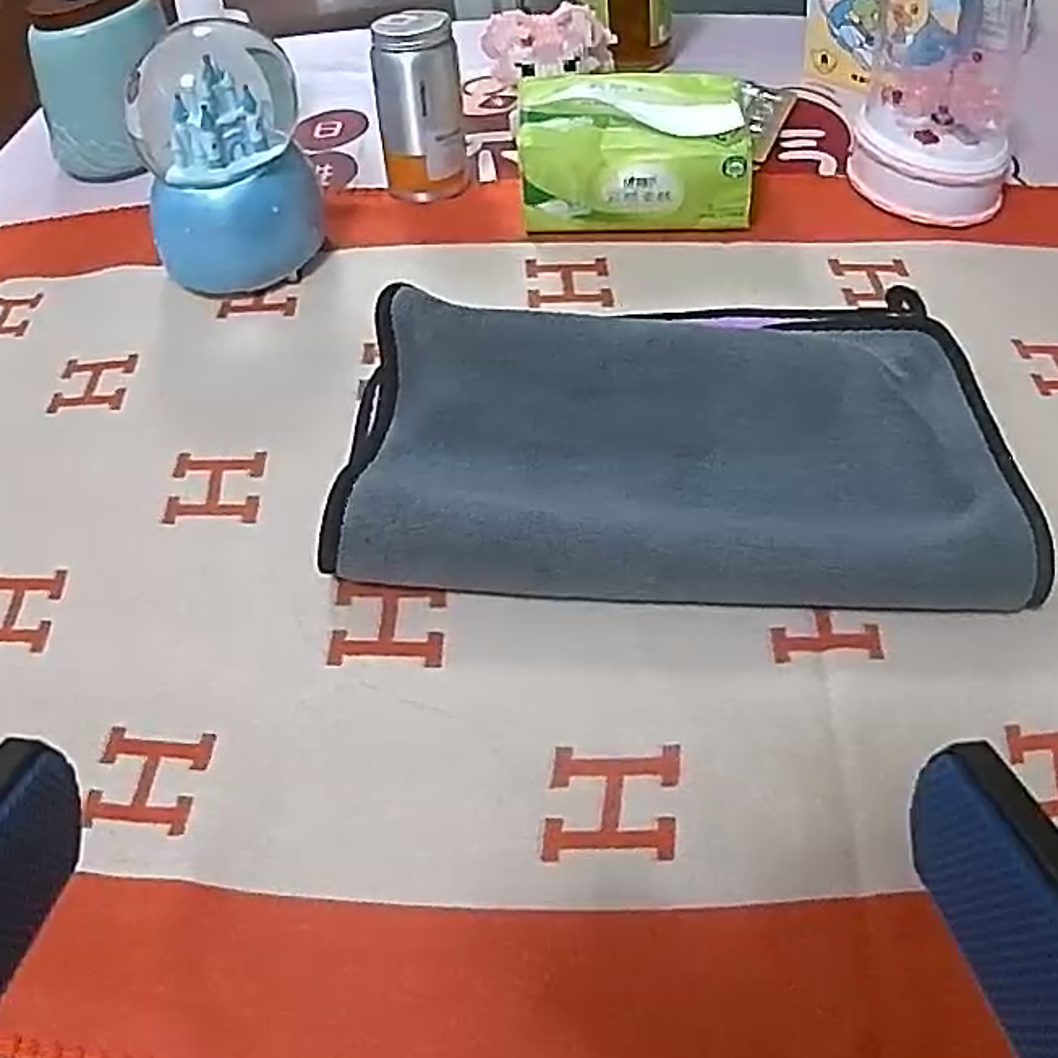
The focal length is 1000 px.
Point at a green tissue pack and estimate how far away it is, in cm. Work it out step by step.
Position in the image: (613, 148)
Opposite edges: (516, 153), (752, 150)
Size in the image = sqrt((752 - 516)**2 + (153 - 150)**2) = 236 px
Physical size ~ 13.2 cm
Distance from the camera = focal length * physical size / size in the image = 1000 * 13.2 / 236 = 55.9 cm
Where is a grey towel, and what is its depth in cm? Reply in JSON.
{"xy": [540, 456], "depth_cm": 43.6}
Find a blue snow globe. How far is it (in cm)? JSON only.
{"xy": [216, 104], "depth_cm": 50.1}
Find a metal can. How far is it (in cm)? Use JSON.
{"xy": [413, 46], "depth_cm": 54.5}
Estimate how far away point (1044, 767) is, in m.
0.32
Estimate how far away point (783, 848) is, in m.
0.32
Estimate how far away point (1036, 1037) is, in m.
0.08
